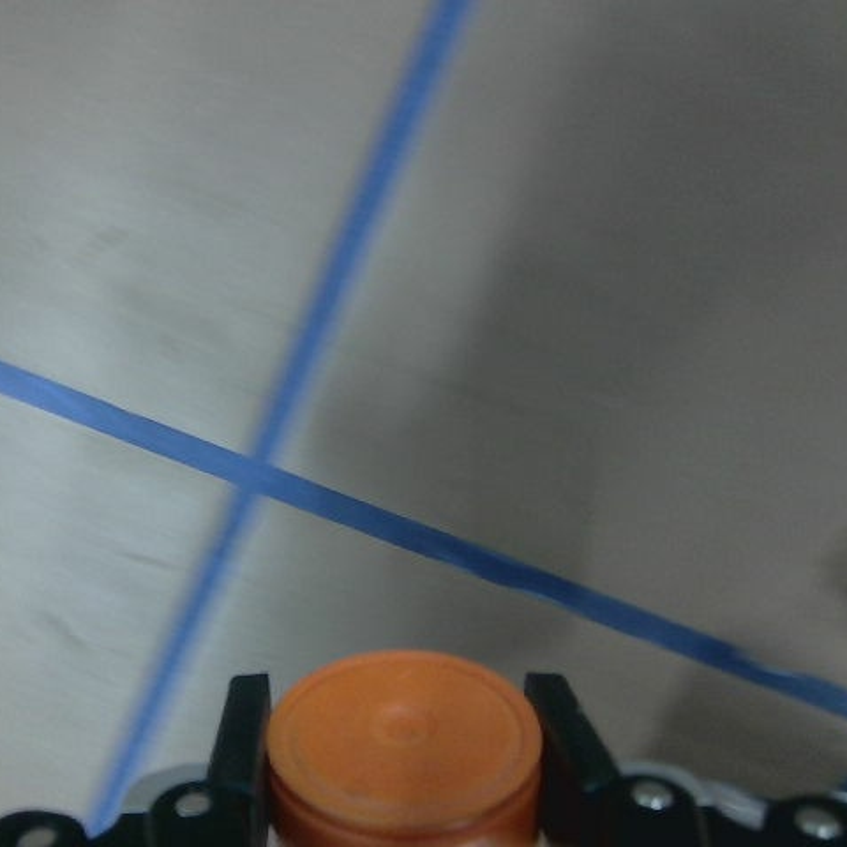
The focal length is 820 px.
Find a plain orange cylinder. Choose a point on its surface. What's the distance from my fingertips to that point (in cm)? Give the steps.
Where the fingertips would meet: pixel (394, 720), depth: about 16.0 cm
Plain orange cylinder: pixel (399, 749), depth: about 13.2 cm
Ahead = object depth - fingertip depth = 13.2 - 16.0 = -2.8 cm
Right of the fingertips: about -0.1 cm
Down from the fingertips: about -0.6 cm
Distance = sqrt(ahead^2 + right^2 + down^2) = sqrt((-2.8)^2 + (-0.1)^2 + (-0.6)^2) = 2.9 cm
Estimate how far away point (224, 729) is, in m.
0.135
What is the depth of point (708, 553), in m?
0.272
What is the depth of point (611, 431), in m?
0.264
